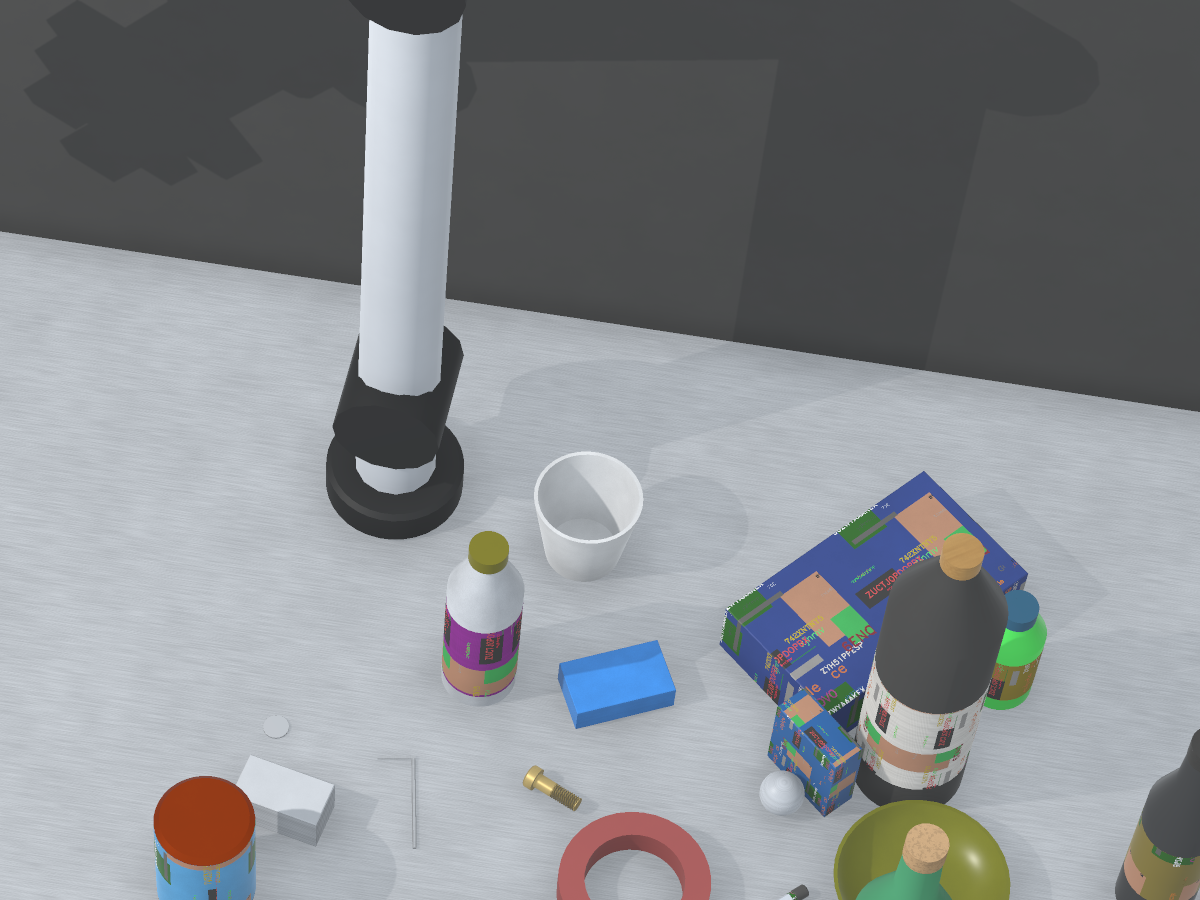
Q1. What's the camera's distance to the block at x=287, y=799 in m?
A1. 3.04 m.

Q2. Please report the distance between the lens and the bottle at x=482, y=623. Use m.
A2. 3.03 m.

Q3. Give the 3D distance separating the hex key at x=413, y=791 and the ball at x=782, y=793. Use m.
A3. 0.28 m.

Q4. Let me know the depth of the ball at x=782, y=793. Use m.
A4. 3.08 m.

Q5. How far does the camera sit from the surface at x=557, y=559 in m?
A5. 3.18 m.

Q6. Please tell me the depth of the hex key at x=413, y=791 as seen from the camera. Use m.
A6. 3.09 m.

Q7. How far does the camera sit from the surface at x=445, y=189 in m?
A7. 2.89 m.

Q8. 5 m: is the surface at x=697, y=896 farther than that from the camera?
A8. No.

